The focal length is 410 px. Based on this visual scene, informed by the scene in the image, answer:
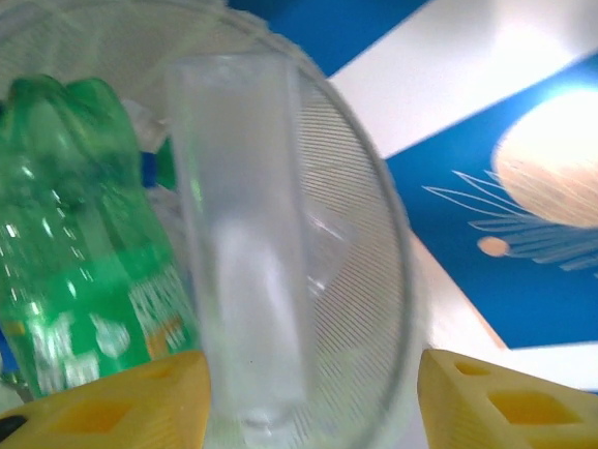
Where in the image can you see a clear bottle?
[245,252]

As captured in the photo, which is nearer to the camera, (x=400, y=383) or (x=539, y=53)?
(x=400, y=383)

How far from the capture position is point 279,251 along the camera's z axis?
187 mm

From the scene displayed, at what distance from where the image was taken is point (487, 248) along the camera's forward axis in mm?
552

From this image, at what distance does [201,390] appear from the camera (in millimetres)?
89

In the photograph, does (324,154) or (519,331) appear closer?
(324,154)

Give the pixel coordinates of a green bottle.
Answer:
(69, 232)

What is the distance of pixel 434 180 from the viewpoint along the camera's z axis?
512 millimetres

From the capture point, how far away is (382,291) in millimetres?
281

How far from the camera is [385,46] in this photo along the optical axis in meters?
0.42

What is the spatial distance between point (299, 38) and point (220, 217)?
0.34 m

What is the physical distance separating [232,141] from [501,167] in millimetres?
390

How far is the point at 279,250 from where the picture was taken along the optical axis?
0.613ft

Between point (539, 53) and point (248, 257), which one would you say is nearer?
point (248, 257)

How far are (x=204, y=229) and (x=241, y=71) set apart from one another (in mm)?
70

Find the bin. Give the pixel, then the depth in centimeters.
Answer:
(389, 221), 29.3 centimeters

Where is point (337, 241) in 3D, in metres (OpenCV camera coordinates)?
(0.030, 0.013, 0.312)

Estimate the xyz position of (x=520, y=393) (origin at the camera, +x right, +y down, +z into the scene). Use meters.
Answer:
(0.039, 0.030, 0.070)

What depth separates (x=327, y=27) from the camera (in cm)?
43.4

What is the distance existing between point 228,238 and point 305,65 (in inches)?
5.76
